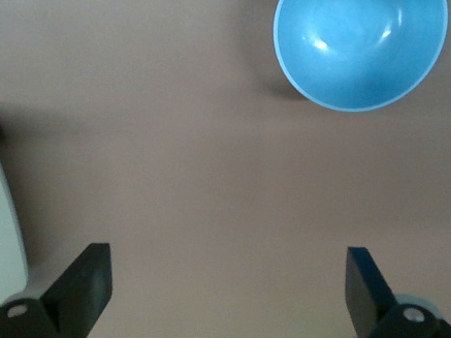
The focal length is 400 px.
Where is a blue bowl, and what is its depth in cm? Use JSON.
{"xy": [361, 19], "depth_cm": 35.6}
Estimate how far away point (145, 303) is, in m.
0.49
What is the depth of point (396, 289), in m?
0.48
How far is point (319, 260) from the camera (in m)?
0.46
